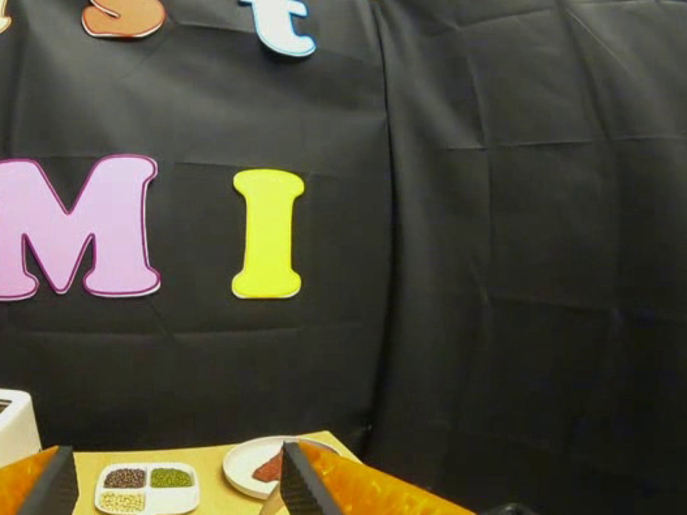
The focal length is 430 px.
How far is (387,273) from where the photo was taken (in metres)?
1.178

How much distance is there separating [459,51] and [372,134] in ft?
1.479

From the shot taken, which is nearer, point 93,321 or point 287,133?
point 93,321

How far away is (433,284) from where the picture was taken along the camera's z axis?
1116mm

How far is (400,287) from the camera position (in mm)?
1155

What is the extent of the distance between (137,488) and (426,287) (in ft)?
2.846

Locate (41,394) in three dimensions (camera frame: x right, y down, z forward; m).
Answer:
(-0.566, 0.318, 0.620)

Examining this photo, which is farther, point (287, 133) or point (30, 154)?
point (287, 133)

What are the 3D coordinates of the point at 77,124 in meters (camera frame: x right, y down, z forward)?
(-0.503, -0.315, 0.671)

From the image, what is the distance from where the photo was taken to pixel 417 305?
1119 mm

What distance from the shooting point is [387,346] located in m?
1.146

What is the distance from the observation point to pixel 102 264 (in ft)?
2.314

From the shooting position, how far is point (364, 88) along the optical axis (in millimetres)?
1236

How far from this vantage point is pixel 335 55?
3.863 ft

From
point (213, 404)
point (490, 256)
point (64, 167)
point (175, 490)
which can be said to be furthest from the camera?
point (490, 256)

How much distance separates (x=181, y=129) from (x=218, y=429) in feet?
2.532

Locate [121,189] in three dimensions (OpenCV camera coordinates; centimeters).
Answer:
(-42.8, -15.8, 73.2)

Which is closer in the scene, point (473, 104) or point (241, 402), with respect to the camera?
point (241, 402)

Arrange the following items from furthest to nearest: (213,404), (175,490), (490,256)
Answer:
1. (490,256)
2. (213,404)
3. (175,490)

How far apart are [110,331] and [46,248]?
0.230 m

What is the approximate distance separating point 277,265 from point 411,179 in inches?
20.67

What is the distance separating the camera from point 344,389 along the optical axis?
1.080m

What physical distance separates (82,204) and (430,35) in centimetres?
122.9
